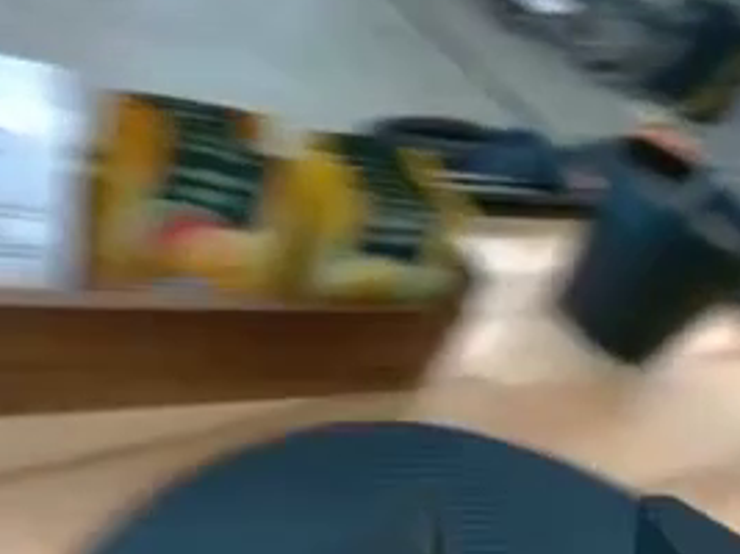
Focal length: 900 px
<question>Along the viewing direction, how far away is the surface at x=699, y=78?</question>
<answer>3.92 m</answer>
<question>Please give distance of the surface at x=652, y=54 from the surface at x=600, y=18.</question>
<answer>0.28 m</answer>
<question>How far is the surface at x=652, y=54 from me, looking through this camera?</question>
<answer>3.98 m</answer>
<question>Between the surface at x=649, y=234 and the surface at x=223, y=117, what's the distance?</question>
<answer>0.23 m</answer>
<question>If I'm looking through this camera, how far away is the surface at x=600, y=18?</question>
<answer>4.01 m</answer>
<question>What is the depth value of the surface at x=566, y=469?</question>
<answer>0.41 m</answer>
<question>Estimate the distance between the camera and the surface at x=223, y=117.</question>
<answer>0.36 m</answer>
